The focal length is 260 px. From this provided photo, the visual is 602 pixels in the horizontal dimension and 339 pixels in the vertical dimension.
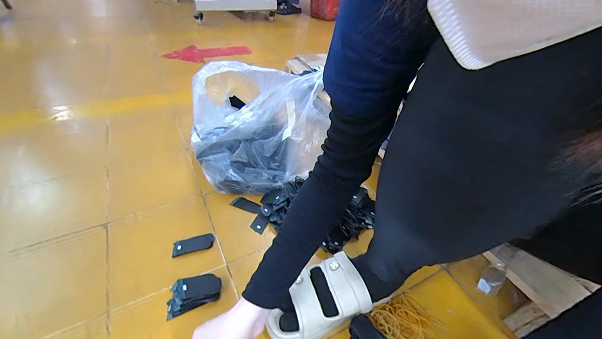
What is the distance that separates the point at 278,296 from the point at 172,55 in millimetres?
1313

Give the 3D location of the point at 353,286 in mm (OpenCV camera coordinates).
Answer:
(82, 182, 406)

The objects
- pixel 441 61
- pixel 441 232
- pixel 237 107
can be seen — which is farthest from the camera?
pixel 237 107

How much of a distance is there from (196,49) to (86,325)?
4.642 ft

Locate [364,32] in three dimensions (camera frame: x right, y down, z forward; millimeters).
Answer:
(57, -122, 232)

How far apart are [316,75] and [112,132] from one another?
0.674 m

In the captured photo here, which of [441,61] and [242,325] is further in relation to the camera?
[242,325]

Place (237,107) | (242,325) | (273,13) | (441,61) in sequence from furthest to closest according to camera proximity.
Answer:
(273,13) > (237,107) > (242,325) > (441,61)

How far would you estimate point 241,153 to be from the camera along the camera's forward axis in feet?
2.119

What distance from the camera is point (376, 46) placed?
23.5 cm

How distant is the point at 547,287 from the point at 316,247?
36.9 centimetres

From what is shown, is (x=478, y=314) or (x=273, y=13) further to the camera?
(x=273, y=13)

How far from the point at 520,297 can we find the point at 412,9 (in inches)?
23.35

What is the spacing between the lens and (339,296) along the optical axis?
40.2 cm

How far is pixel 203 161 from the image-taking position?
2.116 feet

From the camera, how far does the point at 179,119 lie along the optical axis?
912 millimetres

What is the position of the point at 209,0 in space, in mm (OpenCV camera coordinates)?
(-576, -1067, 1641)

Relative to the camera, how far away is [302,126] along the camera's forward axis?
0.607m

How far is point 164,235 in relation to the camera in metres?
0.536

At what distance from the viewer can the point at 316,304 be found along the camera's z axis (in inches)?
16.11

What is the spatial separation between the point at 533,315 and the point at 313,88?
0.583 m

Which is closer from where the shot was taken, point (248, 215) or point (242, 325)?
point (242, 325)

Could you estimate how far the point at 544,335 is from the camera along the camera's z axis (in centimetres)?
24.0
